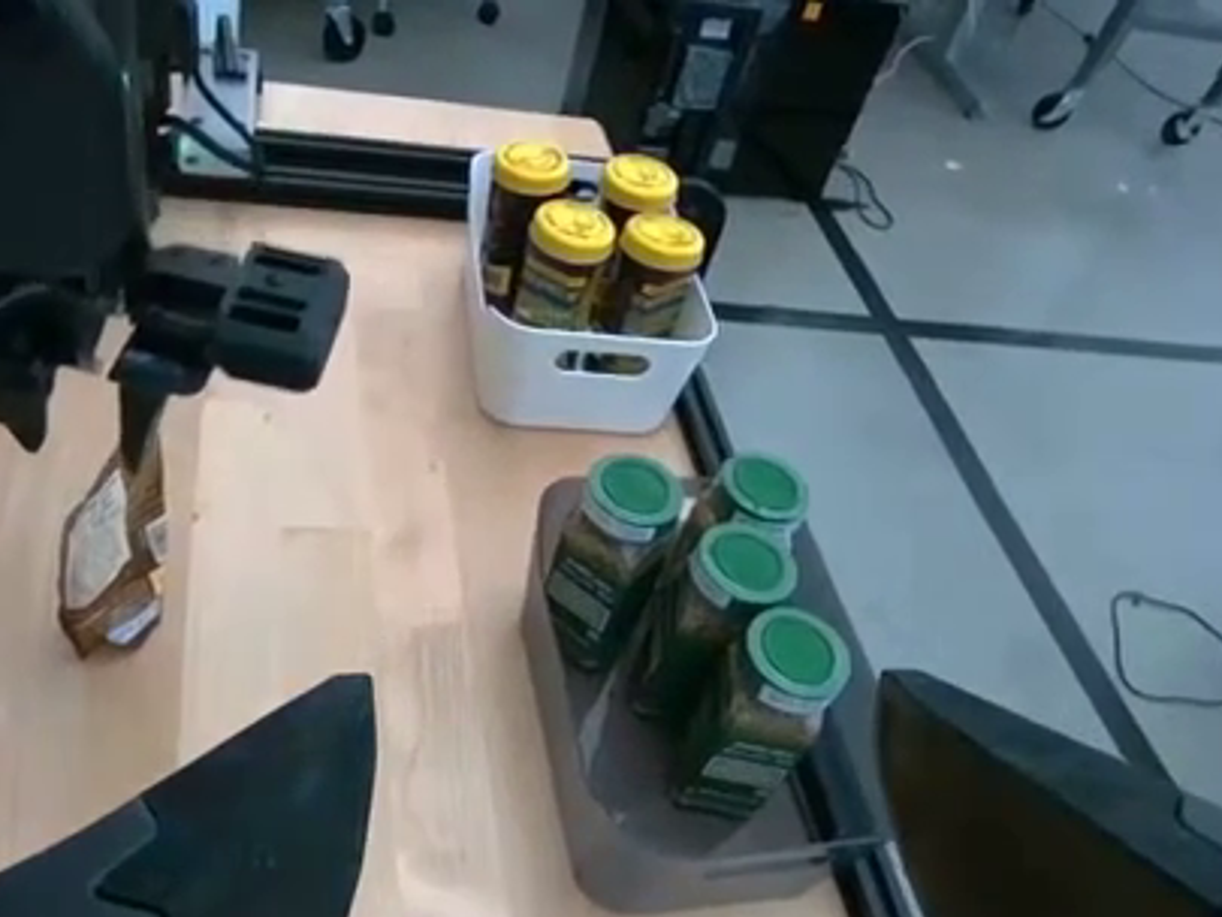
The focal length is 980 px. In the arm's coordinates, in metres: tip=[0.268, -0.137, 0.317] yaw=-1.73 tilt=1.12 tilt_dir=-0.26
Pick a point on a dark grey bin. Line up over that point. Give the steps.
Dark grey bin: pixel (611, 846)
Going straight down, the gripper lands: below the picture
Error right in the picture ≈ 0.078 m
Error up in the picture ≈ 0.119 m
Picture right, in the arm's axes = (cos(yaw), sin(yaw)) = (cos(-1.73), sin(-1.73)) = (-0.159, -0.987)
Picture up, in the arm's axes = (-sin(yaw), cos(yaw)) = (0.987, -0.159)
Move = error right · picture right + error up · picture up = 0.078 · (-0.159, -0.987) + 0.119 · (0.987, -0.159) = (0.105, -0.096) m
New position = tip + move = (0.268, -0.137) + (0.105, -0.096) = (0.373, -0.233) m
Length of the move = √(0.105² + (-0.096)²) = 0.142 m
Lined up before moving (within 0.02 m)? 0.142 ≥ 0.02, so no
